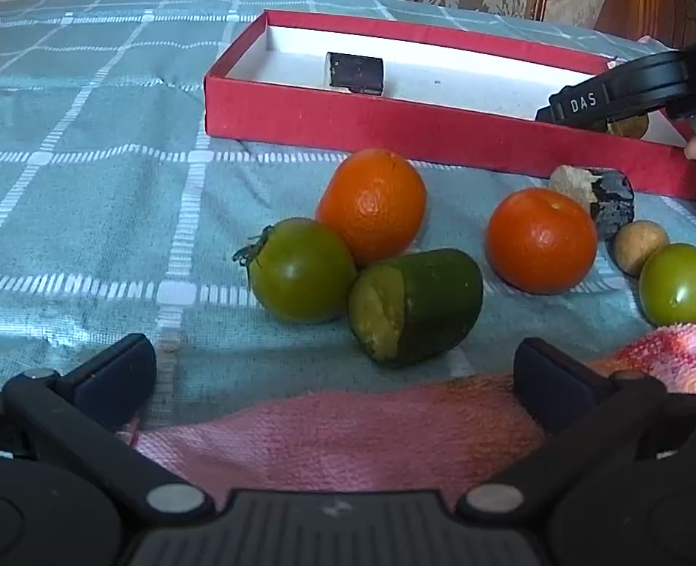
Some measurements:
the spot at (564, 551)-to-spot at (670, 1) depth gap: 975 mm
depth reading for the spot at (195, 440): 124 mm
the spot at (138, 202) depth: 219 mm
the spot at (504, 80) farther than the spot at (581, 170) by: 180 mm
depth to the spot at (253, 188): 240 mm
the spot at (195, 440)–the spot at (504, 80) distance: 377 mm
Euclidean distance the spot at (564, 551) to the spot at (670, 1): 1422 mm
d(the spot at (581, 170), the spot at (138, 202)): 194 mm
